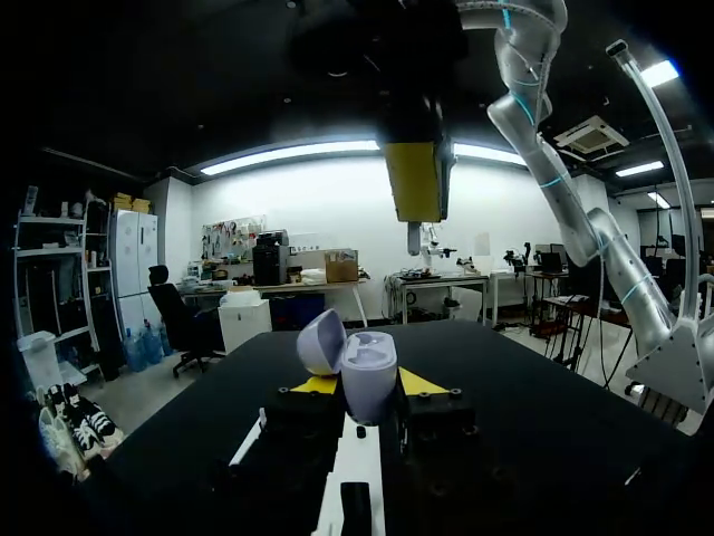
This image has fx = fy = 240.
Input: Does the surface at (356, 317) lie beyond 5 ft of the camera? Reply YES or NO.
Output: YES
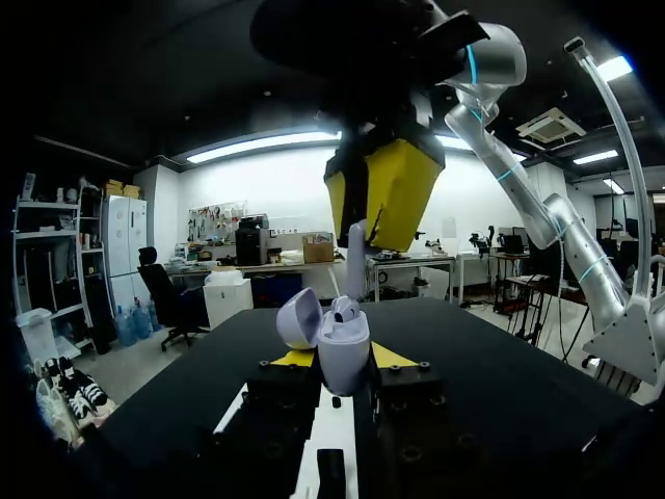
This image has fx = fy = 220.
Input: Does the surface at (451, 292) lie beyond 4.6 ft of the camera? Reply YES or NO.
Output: YES
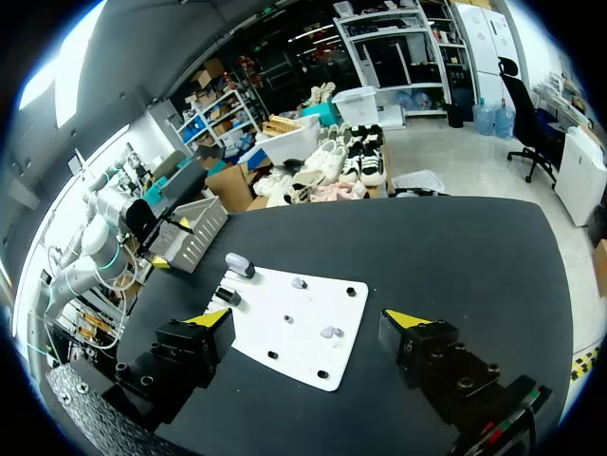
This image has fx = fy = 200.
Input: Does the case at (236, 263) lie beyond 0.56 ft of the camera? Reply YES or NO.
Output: YES
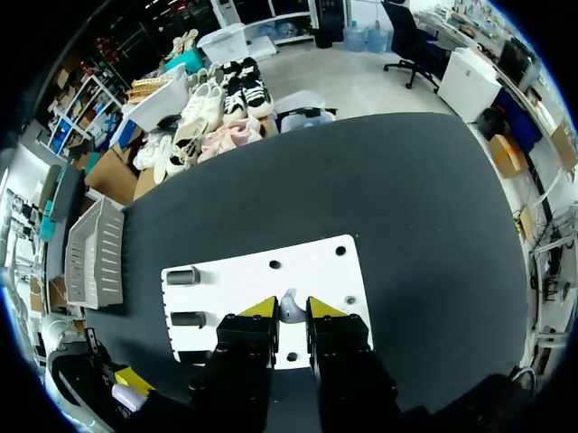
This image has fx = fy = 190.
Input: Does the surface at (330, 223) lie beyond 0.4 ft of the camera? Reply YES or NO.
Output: YES
